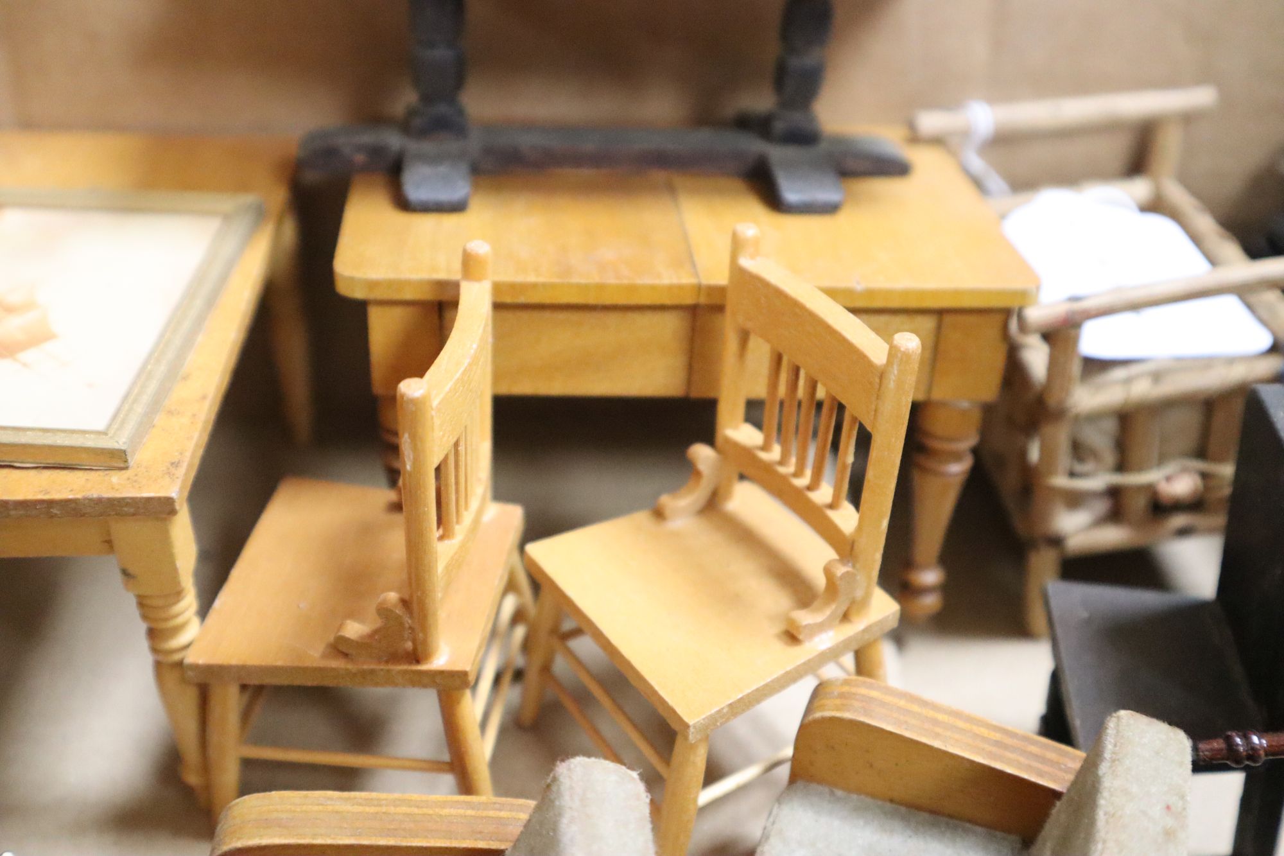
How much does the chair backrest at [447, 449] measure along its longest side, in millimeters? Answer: Roughly 63 millimeters
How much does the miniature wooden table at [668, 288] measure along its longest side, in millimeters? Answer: Roughly 115 millimeters
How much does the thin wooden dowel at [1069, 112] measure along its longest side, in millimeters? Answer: Roughly 62 millimeters
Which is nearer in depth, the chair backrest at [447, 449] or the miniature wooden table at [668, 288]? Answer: The chair backrest
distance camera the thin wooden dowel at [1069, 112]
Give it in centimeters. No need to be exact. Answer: Roughly 39 centimeters
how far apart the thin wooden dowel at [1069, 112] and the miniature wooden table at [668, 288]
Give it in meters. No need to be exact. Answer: Roughly 0.11 meters
